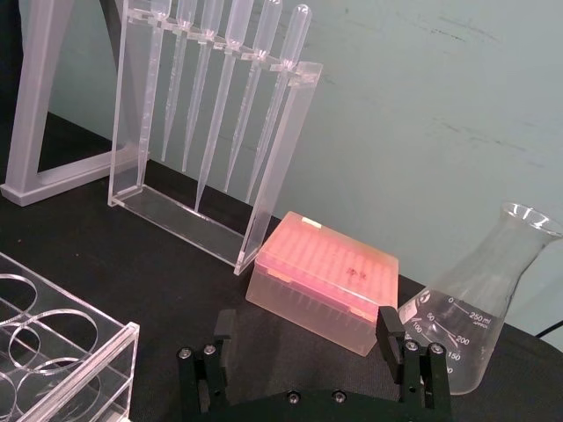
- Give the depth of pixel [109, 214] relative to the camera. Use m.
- 0.331 m
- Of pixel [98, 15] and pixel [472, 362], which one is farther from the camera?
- pixel [98, 15]
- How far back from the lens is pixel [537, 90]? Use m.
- 0.503 m
